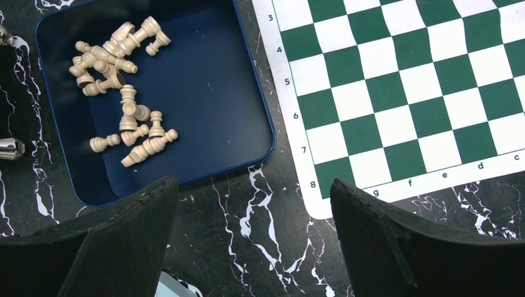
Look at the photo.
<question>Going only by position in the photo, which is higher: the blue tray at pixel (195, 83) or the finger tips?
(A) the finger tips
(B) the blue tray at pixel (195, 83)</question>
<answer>B</answer>
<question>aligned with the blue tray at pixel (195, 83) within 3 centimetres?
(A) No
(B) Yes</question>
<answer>A</answer>
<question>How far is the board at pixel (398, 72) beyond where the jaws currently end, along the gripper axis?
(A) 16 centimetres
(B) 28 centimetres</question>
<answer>A</answer>
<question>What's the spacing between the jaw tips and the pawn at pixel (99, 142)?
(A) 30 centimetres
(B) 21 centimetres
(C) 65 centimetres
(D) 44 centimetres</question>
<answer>B</answer>
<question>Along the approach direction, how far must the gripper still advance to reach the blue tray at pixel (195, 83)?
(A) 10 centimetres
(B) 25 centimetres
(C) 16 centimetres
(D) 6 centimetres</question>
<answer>C</answer>
